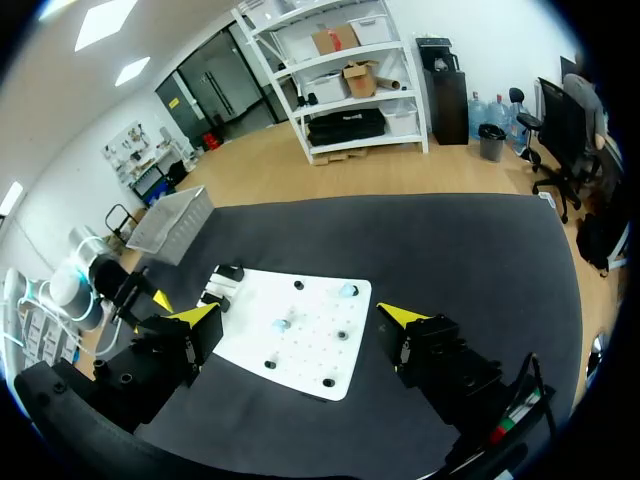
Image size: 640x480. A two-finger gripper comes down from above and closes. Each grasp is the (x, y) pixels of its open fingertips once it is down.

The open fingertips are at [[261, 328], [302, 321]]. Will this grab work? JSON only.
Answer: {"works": true}

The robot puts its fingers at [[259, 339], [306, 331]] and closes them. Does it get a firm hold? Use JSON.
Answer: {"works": false, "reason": "misses"}

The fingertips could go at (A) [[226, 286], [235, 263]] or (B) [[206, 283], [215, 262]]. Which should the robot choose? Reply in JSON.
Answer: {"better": "A", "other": "misses"}

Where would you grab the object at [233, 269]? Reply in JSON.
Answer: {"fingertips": [[225, 284], [232, 264]]}

